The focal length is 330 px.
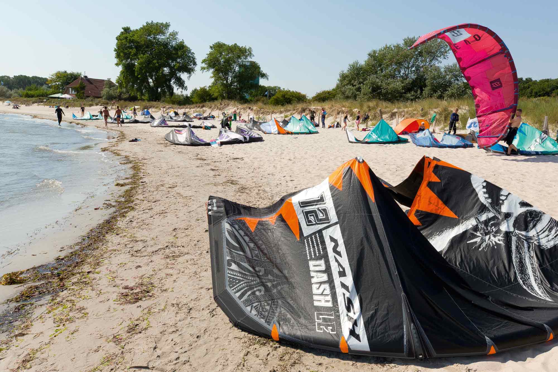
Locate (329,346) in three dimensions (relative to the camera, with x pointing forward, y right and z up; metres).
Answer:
(2.59, 0.39, -1.25)

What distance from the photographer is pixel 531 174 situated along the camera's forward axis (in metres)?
8.53

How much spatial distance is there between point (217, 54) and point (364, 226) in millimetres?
49853

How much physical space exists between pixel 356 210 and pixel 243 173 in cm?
687

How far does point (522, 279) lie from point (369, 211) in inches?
66.9

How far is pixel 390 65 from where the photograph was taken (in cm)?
3297

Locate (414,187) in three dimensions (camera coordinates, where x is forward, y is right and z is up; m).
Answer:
(4.24, 1.72, -0.02)

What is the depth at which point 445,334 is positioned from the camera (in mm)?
2566

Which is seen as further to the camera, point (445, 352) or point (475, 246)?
point (475, 246)

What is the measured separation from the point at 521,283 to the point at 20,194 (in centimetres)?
980

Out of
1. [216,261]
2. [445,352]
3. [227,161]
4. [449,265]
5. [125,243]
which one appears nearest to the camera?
[445,352]

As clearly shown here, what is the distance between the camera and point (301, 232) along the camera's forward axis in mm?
3383

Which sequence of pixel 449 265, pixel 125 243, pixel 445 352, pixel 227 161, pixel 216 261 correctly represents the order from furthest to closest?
pixel 227 161 > pixel 125 243 > pixel 216 261 > pixel 449 265 > pixel 445 352

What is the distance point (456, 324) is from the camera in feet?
8.64

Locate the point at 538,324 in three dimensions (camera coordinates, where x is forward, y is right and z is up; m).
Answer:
(2.65, 2.06, -1.10)

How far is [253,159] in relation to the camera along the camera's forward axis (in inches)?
470

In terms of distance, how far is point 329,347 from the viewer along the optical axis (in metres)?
2.59

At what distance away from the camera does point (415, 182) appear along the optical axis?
13.8ft

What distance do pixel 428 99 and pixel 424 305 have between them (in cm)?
2503

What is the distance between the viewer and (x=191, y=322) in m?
3.07

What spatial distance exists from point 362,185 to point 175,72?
178 feet

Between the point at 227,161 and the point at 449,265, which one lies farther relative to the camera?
the point at 227,161

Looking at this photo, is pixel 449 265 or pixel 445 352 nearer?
pixel 445 352
